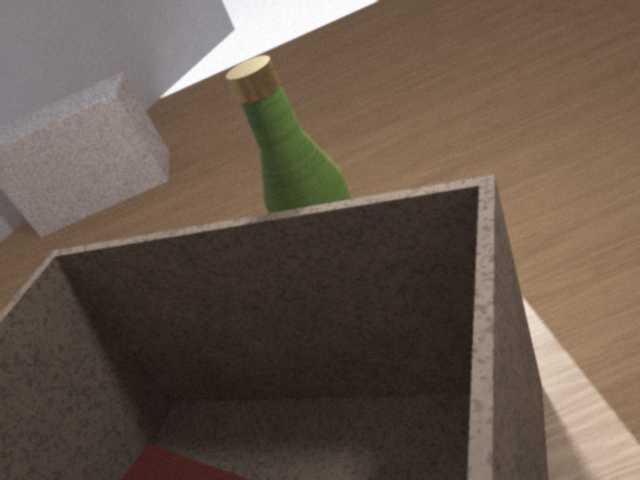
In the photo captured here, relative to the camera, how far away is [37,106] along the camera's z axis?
365.6 centimetres

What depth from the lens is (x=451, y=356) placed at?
1.231 ft

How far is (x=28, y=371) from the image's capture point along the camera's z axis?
1.210 feet

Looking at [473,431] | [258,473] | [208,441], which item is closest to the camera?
[473,431]

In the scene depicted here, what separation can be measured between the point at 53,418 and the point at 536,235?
1.709 m

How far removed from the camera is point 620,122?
2.155 metres

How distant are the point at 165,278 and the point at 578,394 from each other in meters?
0.277

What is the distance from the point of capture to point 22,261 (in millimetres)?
3110

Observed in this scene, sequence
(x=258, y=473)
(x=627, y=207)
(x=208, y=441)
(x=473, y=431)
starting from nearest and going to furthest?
(x=473, y=431)
(x=258, y=473)
(x=208, y=441)
(x=627, y=207)

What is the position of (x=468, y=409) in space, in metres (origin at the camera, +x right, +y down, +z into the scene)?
(0.098, 0.112, 0.387)

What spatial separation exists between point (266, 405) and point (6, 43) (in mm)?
3782

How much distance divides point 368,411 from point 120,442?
185 millimetres

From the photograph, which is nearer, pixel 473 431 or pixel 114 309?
pixel 473 431

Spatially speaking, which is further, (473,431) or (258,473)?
(258,473)

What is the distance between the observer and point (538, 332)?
41.8 cm

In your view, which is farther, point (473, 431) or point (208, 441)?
point (208, 441)

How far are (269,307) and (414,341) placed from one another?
0.317 ft

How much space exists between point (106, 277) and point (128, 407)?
10.9 cm

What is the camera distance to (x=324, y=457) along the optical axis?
398 millimetres

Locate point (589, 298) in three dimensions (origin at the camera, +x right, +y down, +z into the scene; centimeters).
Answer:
(73.2, 15.9, 158.7)

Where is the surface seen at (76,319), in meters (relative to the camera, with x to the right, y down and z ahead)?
(-0.171, 0.056, 0.409)

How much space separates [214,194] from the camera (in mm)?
2904

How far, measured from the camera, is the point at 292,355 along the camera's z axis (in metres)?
0.413
